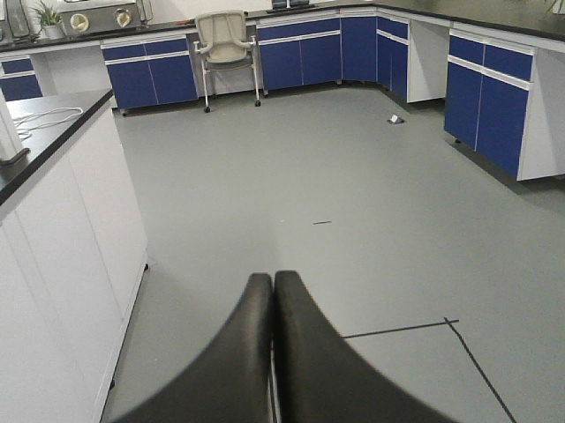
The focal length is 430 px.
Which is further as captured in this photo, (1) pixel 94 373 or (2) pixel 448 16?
(2) pixel 448 16

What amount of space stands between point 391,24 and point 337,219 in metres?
2.151

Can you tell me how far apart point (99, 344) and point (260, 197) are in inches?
49.96

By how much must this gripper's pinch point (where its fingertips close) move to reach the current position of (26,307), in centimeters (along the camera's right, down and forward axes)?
(-51.8, 21.2, 80.3)

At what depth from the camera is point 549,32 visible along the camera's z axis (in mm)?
1715

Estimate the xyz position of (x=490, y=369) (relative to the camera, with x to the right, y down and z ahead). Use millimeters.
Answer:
(617, 501, 1242)

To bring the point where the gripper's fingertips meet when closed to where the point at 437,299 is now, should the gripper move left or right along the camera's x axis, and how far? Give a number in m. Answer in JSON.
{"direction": "right", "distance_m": 0.570}

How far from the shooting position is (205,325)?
5.054 feet

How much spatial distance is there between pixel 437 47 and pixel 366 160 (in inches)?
48.06

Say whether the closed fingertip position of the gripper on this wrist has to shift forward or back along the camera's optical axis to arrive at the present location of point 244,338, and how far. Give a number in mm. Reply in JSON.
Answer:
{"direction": "back", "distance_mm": 38}

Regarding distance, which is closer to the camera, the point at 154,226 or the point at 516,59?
the point at 516,59

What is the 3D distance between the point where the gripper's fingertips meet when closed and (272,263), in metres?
1.728

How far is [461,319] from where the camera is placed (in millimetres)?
1419

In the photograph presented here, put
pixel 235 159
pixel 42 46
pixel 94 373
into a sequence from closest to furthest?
pixel 94 373 → pixel 235 159 → pixel 42 46

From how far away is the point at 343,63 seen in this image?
4274mm

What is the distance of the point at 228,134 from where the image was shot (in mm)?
3482

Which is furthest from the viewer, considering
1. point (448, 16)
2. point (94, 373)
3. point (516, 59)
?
point (448, 16)

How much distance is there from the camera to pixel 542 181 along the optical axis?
215.0 centimetres

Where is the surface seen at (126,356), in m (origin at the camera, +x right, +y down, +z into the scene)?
(-0.484, 0.545, 1.460)

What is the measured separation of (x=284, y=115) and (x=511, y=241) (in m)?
2.335

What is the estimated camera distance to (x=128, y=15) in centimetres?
405.4

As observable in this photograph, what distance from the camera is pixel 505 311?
4.686 feet

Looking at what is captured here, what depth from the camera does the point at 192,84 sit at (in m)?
4.242

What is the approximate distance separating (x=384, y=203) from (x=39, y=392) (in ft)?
5.469

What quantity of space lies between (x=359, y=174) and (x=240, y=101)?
7.272 ft

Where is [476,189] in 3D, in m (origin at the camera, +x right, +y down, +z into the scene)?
(1.019, -0.021, 2.189)

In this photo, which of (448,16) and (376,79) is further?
(376,79)
